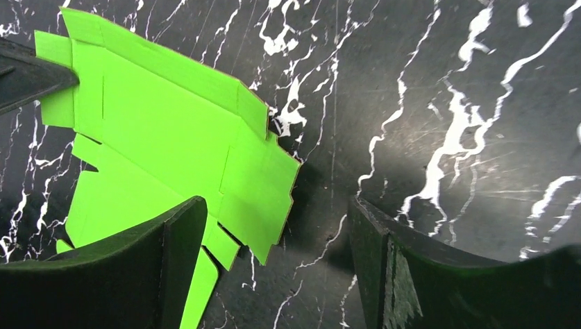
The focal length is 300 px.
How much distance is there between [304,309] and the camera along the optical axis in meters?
0.20

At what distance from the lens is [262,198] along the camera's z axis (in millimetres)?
171

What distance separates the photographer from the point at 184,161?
206 millimetres

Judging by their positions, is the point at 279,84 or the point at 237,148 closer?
the point at 237,148

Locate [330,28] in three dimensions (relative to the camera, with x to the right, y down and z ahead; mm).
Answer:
(25, -87, 193)

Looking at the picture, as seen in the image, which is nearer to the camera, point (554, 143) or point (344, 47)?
point (554, 143)

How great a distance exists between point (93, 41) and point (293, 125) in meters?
0.15

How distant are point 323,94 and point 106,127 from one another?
0.17 meters

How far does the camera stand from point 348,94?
0.618 ft

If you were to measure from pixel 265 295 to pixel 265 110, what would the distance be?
129 mm

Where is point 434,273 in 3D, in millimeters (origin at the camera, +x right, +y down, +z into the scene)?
(30, 23, 62)

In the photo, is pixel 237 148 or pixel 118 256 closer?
pixel 118 256

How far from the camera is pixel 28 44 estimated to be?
0.30m

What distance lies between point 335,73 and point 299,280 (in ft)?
0.45

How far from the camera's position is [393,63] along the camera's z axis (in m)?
0.18

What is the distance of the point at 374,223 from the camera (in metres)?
0.10

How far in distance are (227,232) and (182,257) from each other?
0.09m

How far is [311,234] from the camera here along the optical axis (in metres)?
0.20

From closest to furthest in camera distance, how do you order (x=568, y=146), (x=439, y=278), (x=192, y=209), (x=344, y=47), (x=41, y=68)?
(x=439, y=278) → (x=192, y=209) → (x=568, y=146) → (x=344, y=47) → (x=41, y=68)

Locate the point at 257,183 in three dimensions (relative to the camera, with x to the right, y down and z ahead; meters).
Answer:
(-0.019, 0.011, 0.172)

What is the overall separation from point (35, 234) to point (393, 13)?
14.64 inches

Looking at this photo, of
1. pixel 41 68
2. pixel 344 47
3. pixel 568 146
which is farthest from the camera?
pixel 41 68

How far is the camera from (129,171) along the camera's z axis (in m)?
0.23
